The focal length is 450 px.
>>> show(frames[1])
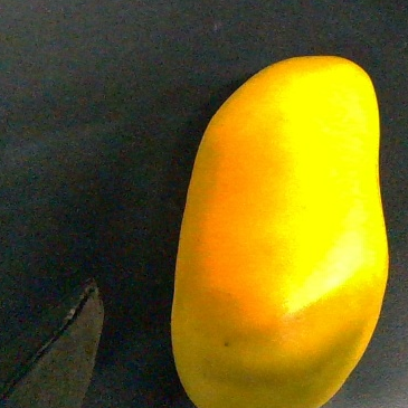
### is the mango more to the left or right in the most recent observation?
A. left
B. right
B.

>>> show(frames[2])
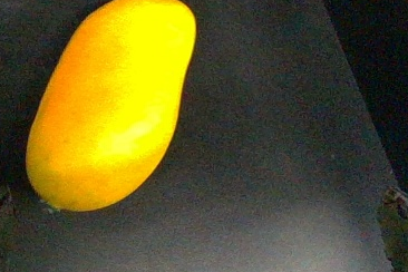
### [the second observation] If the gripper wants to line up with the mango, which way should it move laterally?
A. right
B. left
B.

